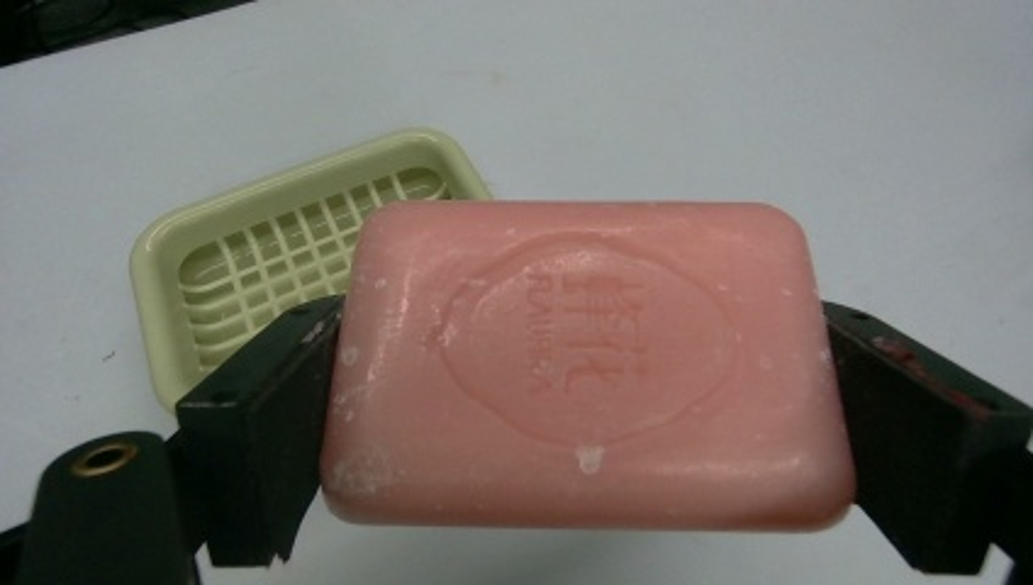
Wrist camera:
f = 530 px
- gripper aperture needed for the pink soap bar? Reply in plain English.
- It measures about 45mm.
